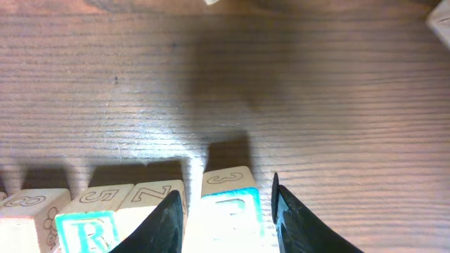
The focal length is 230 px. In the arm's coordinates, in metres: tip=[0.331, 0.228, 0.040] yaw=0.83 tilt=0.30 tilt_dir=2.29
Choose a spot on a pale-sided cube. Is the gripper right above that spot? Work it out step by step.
Pale-sided cube: at (30, 208)
Where the gripper would land: (221, 188)
Error right in the picture ≈ -0.100 m
Error up in the picture ≈ -0.013 m
Picture right, in the arm's axes = (cos(yaw), sin(yaw)) = (cos(0.83), sin(0.83)) = (0.675, 0.738)
Picture up, in the arm's axes = (-sin(yaw), cos(yaw)) = (-0.738, 0.675)
Move = error right * picture right + error up * picture up = -0.100 * (0.675, 0.738) + (-0.013) * (-0.738, 0.675) = (-0.058, -0.083) m
Goal = tip + move = (0.331, 0.228) + (-0.058, -0.083) = (0.273, 0.145) m
Distance to move = sqrt((-0.058)^2 + (-0.083)^2) = 0.101 m
Lined up (within 0.02 m)? 0.101 >= 0.02, so no
